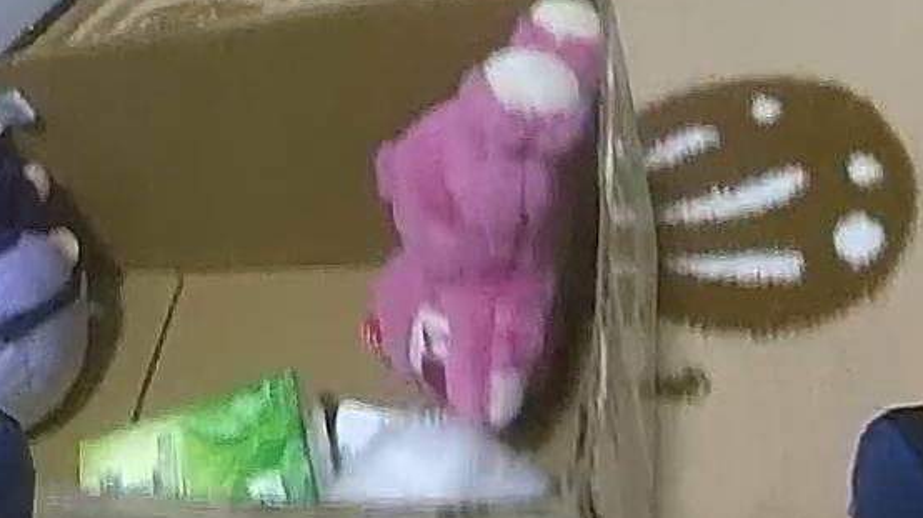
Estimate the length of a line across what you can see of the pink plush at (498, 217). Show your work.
Real size ≈ 4.7 cm
Endpoints: (378, 196), (568, 229)
Size in pixels = √((568 − 378)² + (229 − 196)²) = 193 px
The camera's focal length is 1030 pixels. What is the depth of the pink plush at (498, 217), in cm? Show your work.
Depth = focal length × real size ÷ size in pixels = 1030 × 4.7 ÷ 193 = 25.1 cm
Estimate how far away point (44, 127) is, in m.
0.326
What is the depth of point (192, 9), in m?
0.565
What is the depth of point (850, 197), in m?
0.323
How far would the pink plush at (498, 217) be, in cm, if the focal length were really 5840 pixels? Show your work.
Depth = focal length × real size ÷ size in pixels = 5840 × 4.7 ÷ 193 = 142.2 cm
